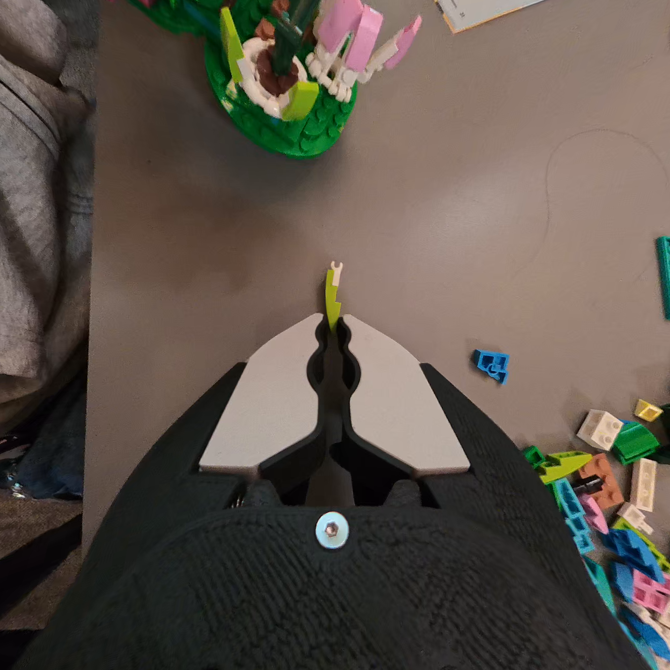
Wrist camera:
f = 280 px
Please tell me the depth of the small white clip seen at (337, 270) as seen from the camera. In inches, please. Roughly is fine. Approximately 6 in
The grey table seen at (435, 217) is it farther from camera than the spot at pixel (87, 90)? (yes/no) No
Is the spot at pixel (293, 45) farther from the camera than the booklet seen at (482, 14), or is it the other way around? The booklet seen at (482, 14)
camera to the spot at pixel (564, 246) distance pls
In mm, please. Approximately 160 mm
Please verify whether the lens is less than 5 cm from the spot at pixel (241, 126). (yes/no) No
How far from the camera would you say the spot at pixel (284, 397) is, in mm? Approximately 82 mm
